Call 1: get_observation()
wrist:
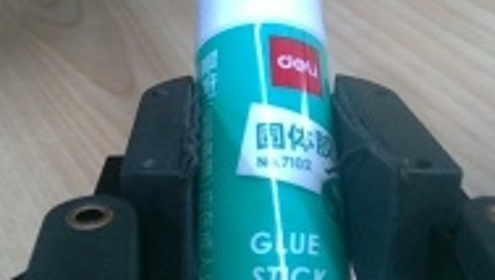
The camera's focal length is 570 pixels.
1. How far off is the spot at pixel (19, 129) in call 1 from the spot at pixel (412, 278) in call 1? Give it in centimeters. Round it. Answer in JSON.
{"result_cm": 13}
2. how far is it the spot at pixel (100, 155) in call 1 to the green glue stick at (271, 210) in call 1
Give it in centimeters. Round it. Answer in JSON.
{"result_cm": 9}
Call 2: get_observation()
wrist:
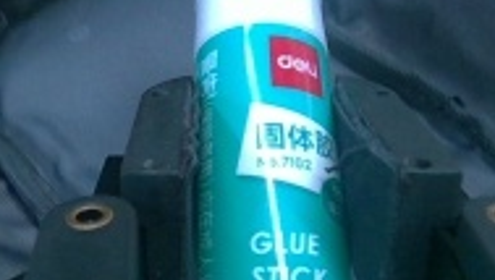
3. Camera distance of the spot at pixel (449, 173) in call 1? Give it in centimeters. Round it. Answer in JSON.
{"result_cm": 7}
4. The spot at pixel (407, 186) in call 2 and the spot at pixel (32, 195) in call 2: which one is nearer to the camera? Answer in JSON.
{"result": "spot at pixel (407, 186) in call 2"}
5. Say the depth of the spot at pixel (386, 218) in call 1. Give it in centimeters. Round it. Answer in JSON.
{"result_cm": 7}
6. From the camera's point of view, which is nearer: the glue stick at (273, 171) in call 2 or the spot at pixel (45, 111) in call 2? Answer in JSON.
{"result": "glue stick at (273, 171) in call 2"}
